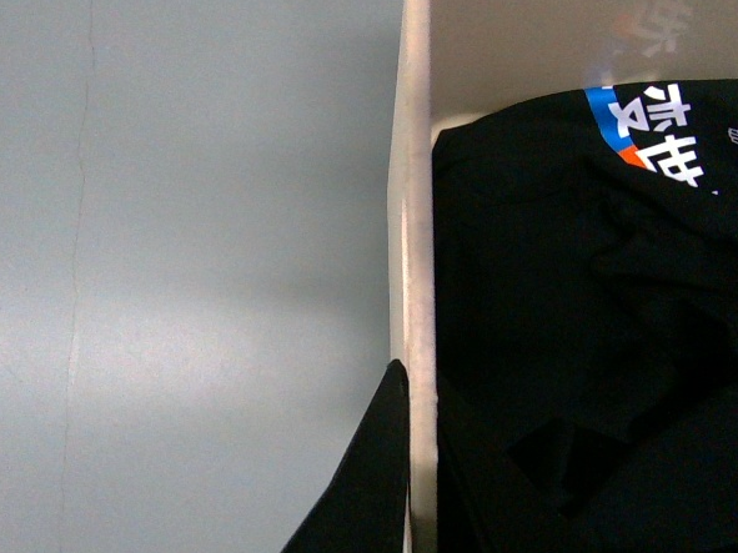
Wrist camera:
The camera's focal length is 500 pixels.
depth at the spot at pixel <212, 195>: 0.32 metres
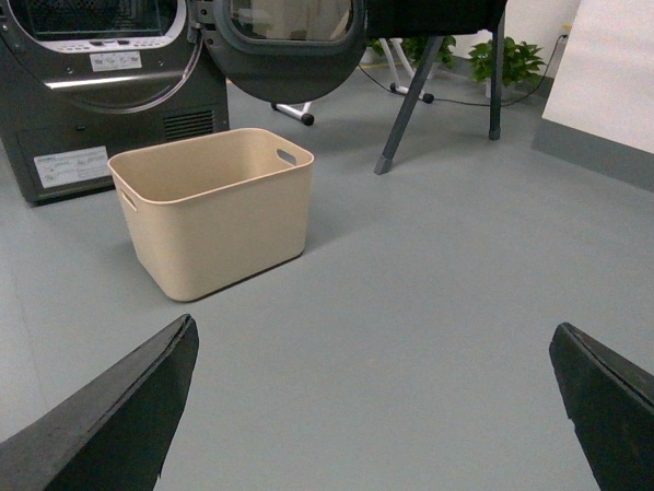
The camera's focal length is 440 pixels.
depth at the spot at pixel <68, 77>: 1.12 metres
